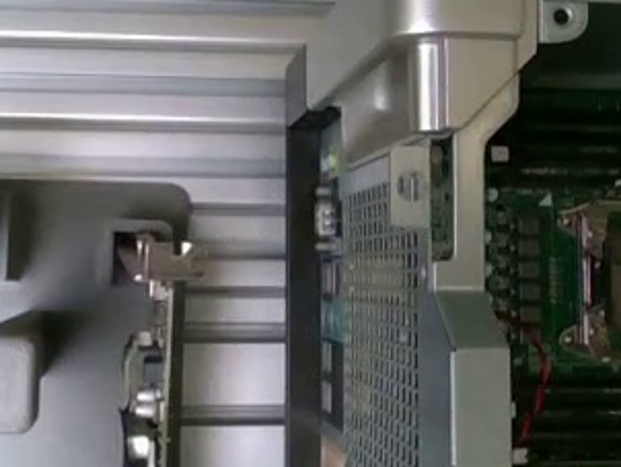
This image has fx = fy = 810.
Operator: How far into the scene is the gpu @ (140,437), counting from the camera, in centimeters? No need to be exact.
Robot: Roughly 30 centimeters.
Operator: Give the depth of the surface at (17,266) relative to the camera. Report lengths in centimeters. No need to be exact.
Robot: It's roughly 35 centimeters from the lens.
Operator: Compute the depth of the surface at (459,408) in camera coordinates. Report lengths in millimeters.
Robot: Its depth is about 228 millimeters.
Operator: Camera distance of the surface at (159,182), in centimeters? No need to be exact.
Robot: Around 38 centimeters.
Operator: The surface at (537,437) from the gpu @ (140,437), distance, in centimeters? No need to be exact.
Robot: Just about 19 centimeters.
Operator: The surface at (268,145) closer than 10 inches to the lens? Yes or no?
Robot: no
